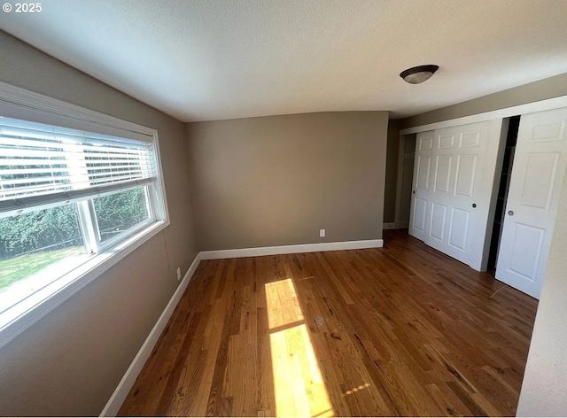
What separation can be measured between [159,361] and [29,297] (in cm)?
113

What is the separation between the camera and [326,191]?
3.56 meters

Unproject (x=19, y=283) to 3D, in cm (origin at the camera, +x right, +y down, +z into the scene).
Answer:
(-118, 34, 98)

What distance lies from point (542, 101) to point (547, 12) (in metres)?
1.60

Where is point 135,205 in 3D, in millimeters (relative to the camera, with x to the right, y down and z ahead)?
(-1346, -36, 1994)

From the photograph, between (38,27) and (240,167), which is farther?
(240,167)

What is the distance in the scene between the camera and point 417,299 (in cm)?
238

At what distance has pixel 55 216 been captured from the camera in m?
1.19

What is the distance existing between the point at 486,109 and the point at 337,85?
6.75 ft

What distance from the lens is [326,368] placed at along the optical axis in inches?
64.3

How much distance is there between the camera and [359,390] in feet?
4.80

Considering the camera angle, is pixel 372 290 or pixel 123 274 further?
pixel 372 290

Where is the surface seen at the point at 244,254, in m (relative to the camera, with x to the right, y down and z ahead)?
(-0.64, 0.76, 3.65)

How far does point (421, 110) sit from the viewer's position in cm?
338

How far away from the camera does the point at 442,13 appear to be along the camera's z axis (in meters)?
1.03

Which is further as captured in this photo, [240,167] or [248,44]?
[240,167]

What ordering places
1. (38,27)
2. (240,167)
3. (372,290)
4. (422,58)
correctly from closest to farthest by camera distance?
(38,27)
(422,58)
(372,290)
(240,167)

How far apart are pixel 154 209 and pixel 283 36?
1991 mm

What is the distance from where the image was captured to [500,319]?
207 centimetres

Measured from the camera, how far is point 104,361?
4.39 feet

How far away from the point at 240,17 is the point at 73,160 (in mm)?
1219

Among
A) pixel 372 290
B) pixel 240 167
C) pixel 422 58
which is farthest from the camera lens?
pixel 240 167

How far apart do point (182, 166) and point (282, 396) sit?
2.79m
